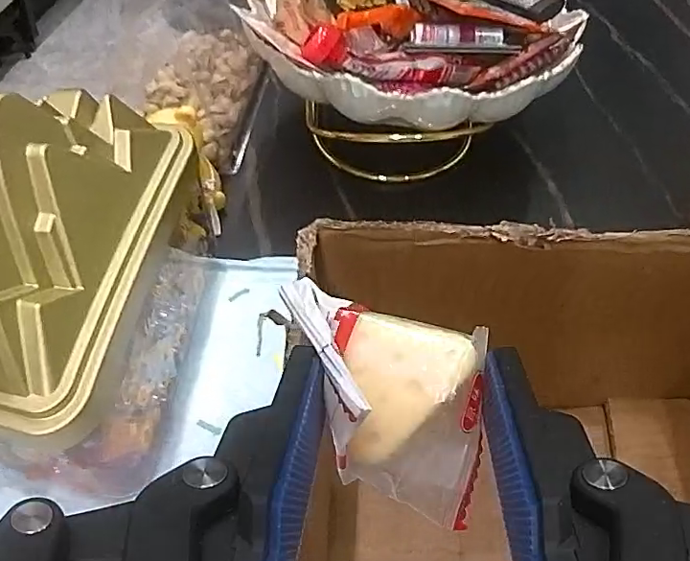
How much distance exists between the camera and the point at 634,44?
0.613m

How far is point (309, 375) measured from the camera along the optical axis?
0.358 ft

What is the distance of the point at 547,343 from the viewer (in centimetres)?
27.2

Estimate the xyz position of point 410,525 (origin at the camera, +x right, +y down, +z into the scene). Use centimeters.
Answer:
(3.1, 12.8, 28.7)

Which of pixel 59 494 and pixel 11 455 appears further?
pixel 59 494

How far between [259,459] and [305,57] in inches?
14.34

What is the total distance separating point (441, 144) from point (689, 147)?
251mm

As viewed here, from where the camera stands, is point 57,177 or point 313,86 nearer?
point 57,177

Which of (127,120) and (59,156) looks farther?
(127,120)

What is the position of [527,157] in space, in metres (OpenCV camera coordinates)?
(0.156, -0.104, 0.480)

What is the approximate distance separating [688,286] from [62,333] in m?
0.281

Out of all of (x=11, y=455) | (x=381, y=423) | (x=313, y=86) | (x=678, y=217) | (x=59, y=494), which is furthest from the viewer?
(x=678, y=217)

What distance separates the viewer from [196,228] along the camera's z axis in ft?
1.226

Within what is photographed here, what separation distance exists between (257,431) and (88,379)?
18.4 cm

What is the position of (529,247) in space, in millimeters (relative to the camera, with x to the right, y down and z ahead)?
(72, -12, 223)

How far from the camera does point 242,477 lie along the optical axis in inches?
3.21

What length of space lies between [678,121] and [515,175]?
0.708ft

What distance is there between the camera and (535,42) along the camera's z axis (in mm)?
401

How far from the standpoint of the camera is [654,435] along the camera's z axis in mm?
303

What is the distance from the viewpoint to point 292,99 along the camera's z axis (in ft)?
1.774

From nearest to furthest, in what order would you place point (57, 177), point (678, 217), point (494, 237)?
1. point (494, 237)
2. point (57, 177)
3. point (678, 217)

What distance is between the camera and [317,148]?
1.624ft

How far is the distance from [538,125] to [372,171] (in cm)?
16.9
